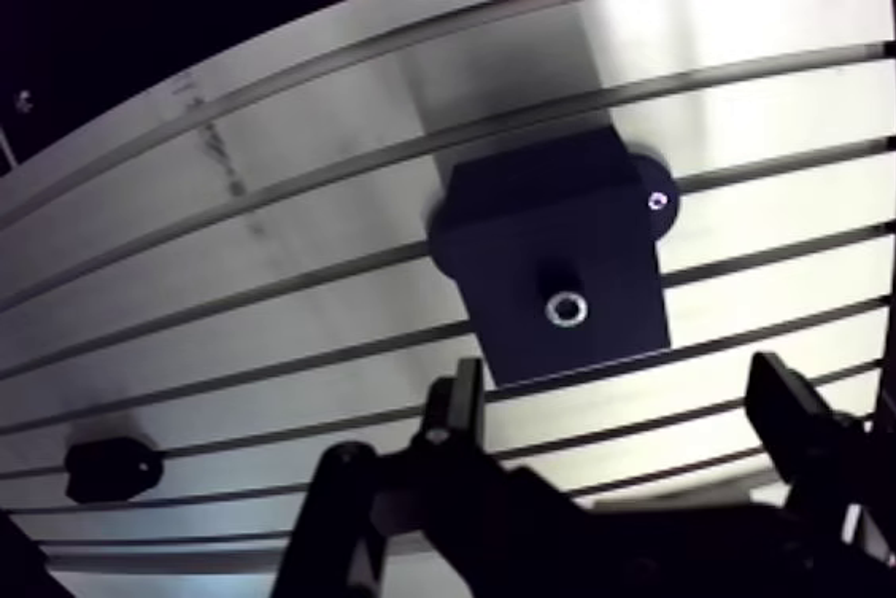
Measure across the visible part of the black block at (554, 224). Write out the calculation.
Actual size: about 9.6 cm
Edge pixels: (536, 144), (586, 366)
Apparent size = sqrt((586 - 536)^2 + (366 - 144)^2) = 228 px
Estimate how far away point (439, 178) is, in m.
0.275
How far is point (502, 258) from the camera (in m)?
0.217
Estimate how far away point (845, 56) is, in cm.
24.3
